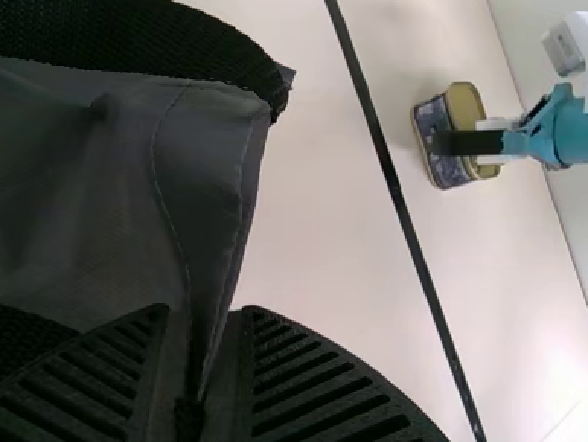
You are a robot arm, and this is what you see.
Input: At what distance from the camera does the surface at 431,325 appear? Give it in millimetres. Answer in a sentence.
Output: The distance between the lens and the surface at 431,325 is 580 millimetres.
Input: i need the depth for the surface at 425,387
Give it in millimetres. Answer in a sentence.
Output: The distance from the camera to the surface at 425,387 is 552 millimetres.
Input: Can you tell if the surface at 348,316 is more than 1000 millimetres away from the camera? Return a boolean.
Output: False
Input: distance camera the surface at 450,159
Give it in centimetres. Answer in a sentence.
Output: Looking through the camera, the surface at 450,159 is about 61.3 centimetres away.
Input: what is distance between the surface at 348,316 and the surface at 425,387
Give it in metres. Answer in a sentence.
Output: The vector from the surface at 348,316 to the surface at 425,387 has a length of 0.113 metres.
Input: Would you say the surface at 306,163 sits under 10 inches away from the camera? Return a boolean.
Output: False
